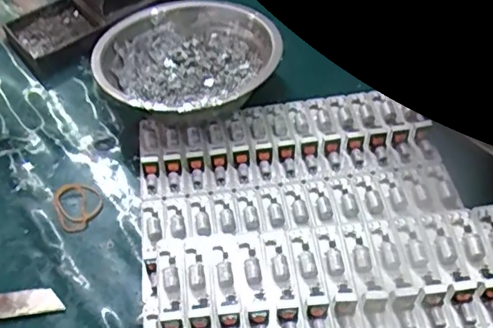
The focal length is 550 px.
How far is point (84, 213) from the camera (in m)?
0.35
